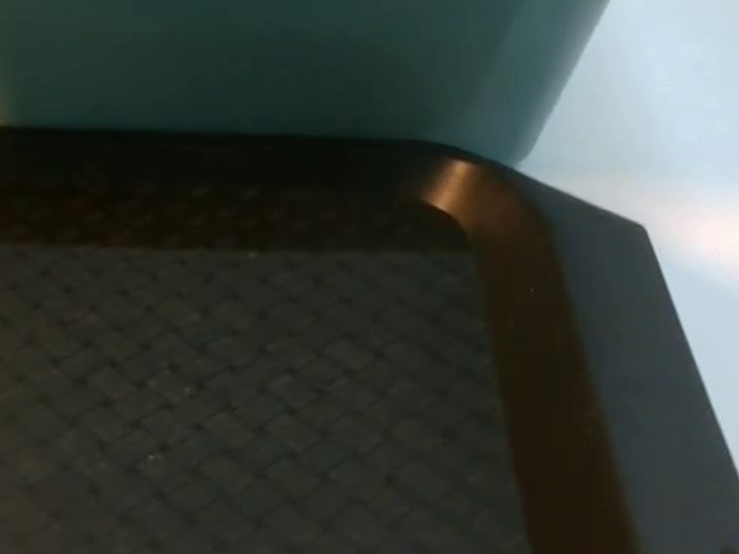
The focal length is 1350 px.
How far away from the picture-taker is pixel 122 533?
0.291m

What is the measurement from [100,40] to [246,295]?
8.7cm

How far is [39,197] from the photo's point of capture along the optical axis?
38.7 centimetres

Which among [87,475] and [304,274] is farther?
[304,274]

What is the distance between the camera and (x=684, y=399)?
304 millimetres

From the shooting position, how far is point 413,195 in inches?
15.60

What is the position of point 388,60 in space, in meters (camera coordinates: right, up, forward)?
(0.005, 0.062, 0.390)

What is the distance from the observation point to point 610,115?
0.461 meters

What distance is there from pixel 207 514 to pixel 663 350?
0.112 m

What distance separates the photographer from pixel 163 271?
36.5cm

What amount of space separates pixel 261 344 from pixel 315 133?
0.094 m

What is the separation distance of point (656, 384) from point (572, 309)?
0.105 feet

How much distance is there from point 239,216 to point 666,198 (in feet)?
0.442

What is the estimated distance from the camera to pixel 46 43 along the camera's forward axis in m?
0.382

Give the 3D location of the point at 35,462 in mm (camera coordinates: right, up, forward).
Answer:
(-77, -43, 306)

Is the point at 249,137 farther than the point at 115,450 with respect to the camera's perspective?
Yes

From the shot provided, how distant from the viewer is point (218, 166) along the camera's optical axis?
0.401 metres

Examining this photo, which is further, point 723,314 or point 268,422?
point 723,314

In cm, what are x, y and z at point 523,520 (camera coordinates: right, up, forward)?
(3.5, -5.5, 30.5)

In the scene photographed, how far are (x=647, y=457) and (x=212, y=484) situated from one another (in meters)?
0.096

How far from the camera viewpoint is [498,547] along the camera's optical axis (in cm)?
29.7
